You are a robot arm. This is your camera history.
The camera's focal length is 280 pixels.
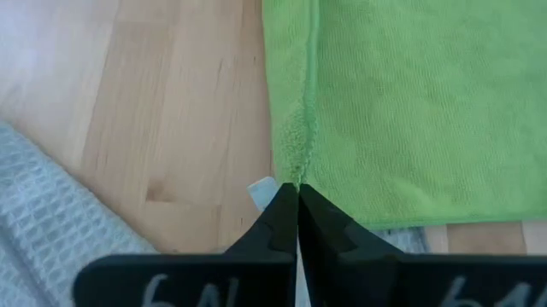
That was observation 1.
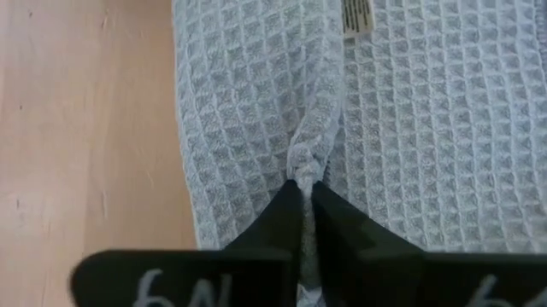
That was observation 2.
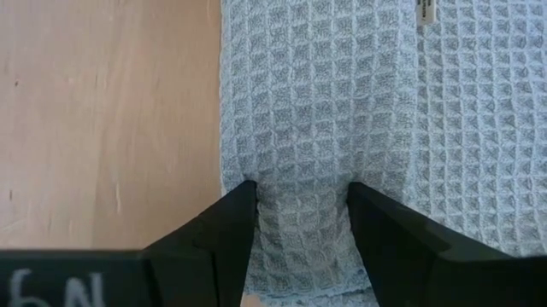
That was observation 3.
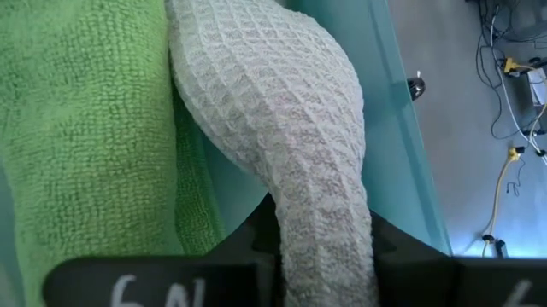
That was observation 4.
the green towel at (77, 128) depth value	8.0 cm.
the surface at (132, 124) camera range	8.4 cm.
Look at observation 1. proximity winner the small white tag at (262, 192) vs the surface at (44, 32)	The small white tag at (262, 192).
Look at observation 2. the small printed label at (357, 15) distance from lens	12.4 cm.
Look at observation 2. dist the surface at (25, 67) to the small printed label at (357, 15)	16.5 cm.
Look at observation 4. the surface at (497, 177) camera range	195.4 cm.
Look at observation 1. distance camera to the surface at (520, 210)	17.4 cm.
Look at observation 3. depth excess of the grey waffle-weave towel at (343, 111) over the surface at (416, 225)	3.7 cm.
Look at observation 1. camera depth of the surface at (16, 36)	20.2 cm.
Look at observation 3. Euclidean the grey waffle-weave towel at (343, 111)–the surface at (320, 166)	2.3 cm.
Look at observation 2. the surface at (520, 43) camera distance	11.8 cm.
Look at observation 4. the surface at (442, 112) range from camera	169.4 cm.
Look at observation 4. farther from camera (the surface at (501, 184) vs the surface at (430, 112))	The surface at (501, 184).
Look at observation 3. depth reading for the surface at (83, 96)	11.7 cm.
